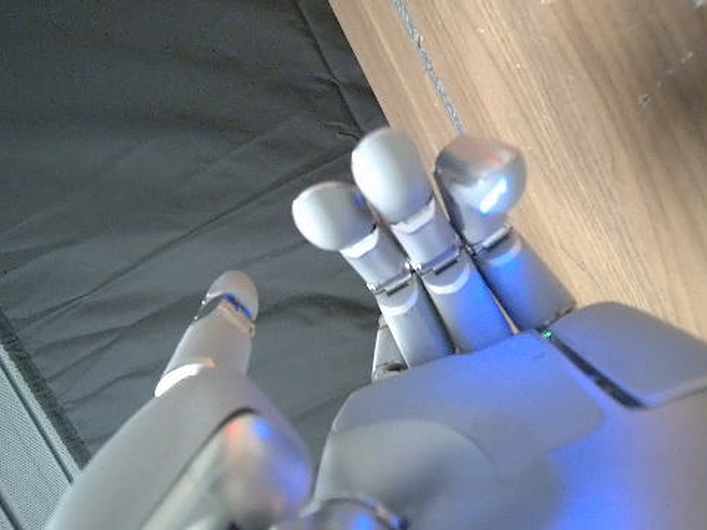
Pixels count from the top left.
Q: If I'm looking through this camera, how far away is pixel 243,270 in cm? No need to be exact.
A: 68 cm.
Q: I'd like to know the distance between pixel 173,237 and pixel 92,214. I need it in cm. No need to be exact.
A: 16 cm.
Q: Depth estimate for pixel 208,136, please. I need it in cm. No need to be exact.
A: 67 cm.
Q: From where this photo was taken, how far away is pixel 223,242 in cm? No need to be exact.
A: 68 cm.
